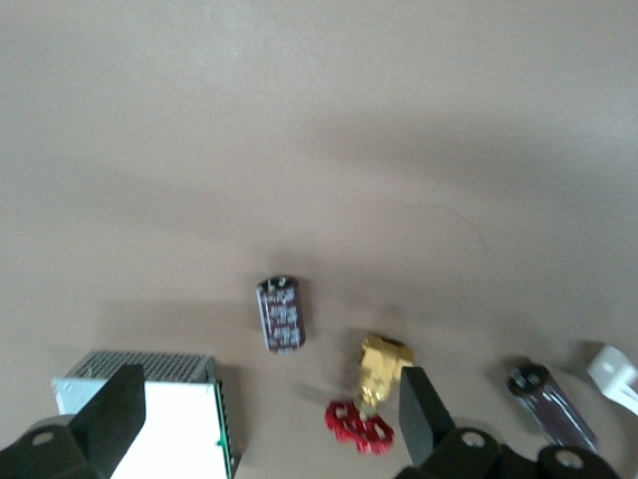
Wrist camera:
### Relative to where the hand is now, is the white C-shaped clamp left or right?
right

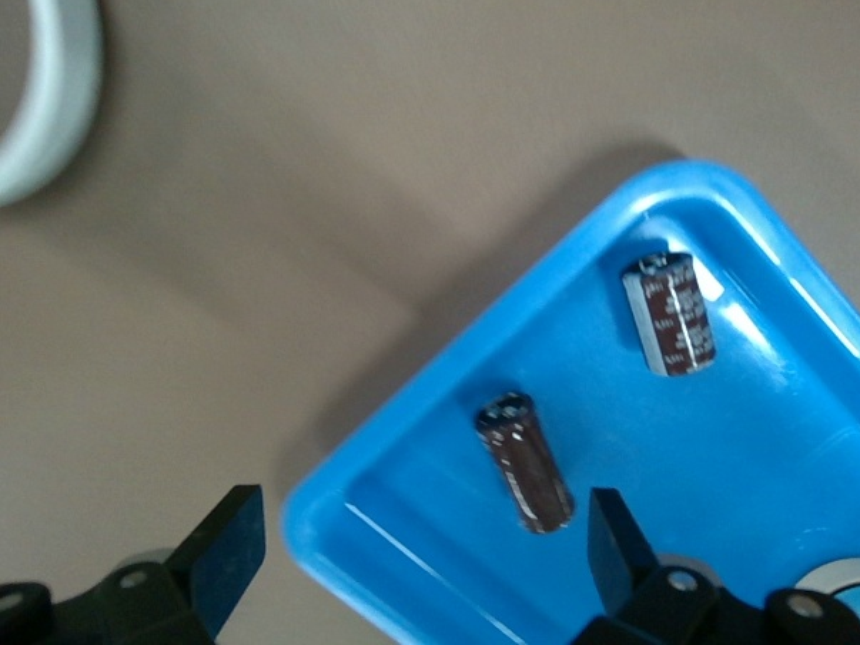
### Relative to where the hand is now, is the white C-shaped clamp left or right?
left

